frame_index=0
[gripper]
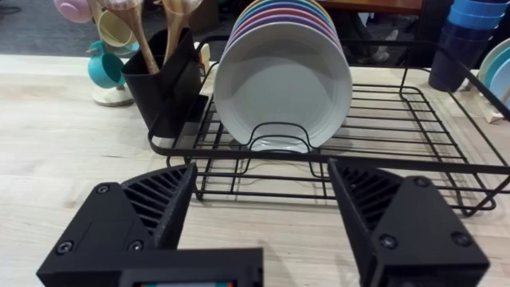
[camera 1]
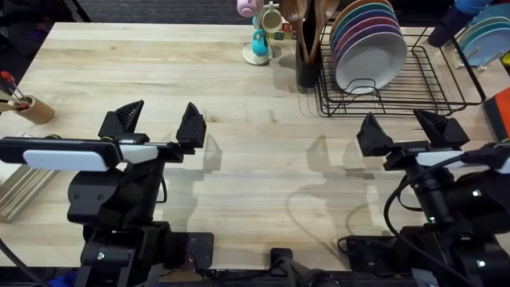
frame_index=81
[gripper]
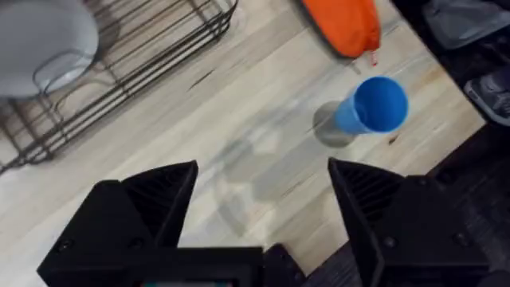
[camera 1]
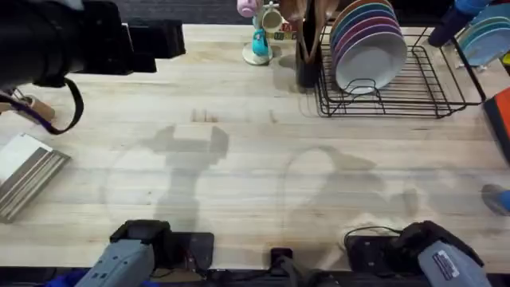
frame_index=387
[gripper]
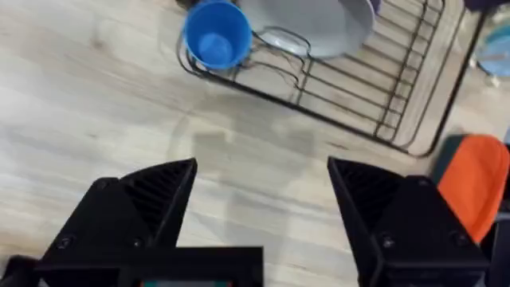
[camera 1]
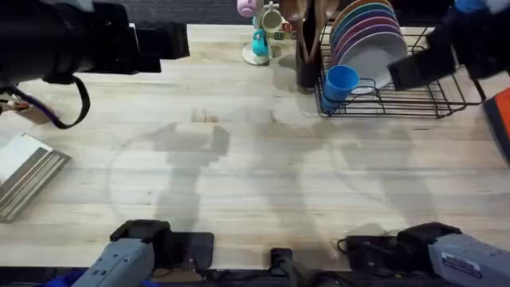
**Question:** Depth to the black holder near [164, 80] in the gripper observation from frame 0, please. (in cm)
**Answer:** 34.6 cm.

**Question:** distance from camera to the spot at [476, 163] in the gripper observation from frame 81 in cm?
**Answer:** 142.5 cm.

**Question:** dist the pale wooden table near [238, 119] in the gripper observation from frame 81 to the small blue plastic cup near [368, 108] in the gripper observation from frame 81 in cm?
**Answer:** 20.6 cm.

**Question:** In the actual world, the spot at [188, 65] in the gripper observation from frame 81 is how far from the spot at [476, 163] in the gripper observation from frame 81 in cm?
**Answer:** 153.8 cm.

